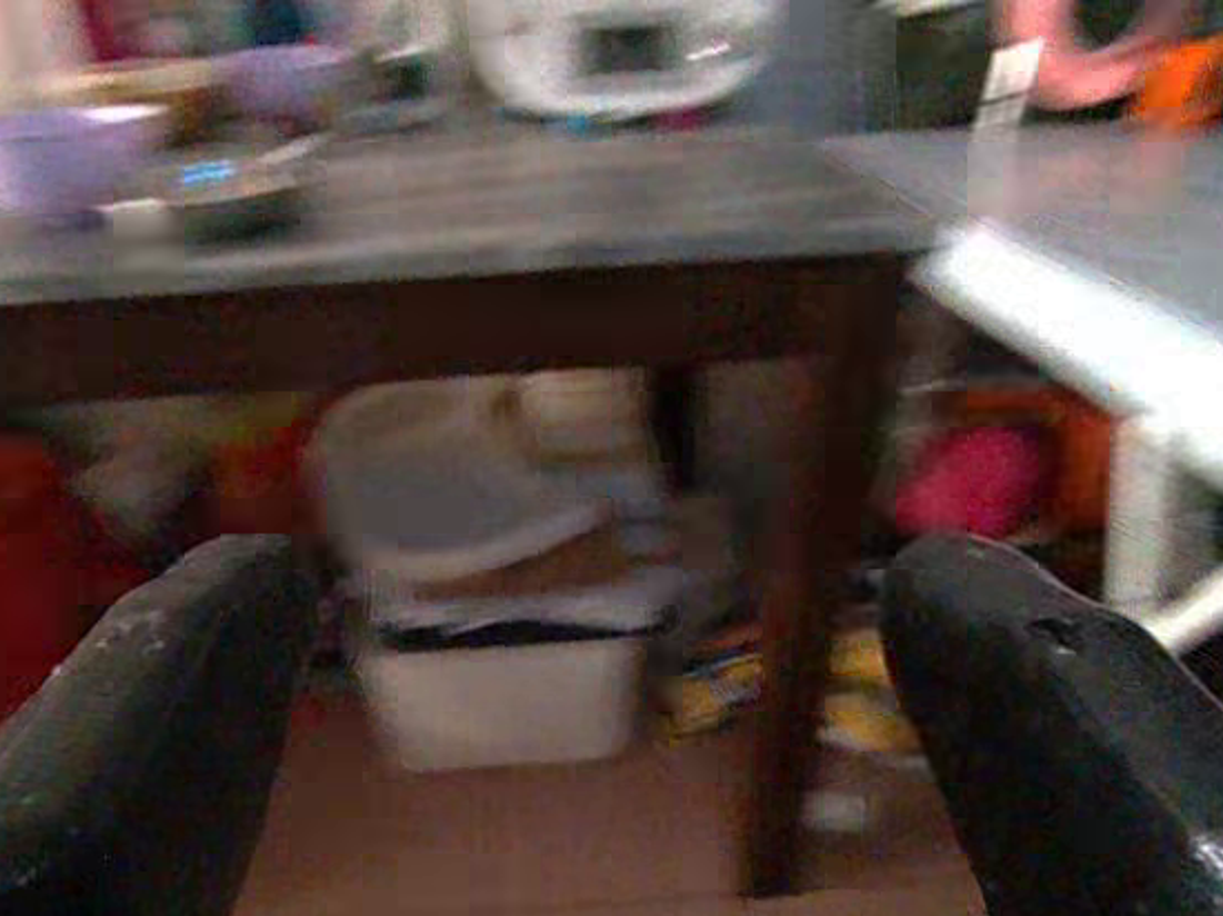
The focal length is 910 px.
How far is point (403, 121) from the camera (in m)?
0.927
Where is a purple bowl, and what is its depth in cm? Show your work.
Pixel: (285, 83)
Edges: (227, 85), (345, 85)
Size in the image = 345 - 227 = 118 px
Real size ≈ 12.4 cm
Depth = focal length * real size / size in the image = 910 * 12.4 / 118 = 95.6 cm
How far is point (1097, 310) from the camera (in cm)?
38.6
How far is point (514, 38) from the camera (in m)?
0.827
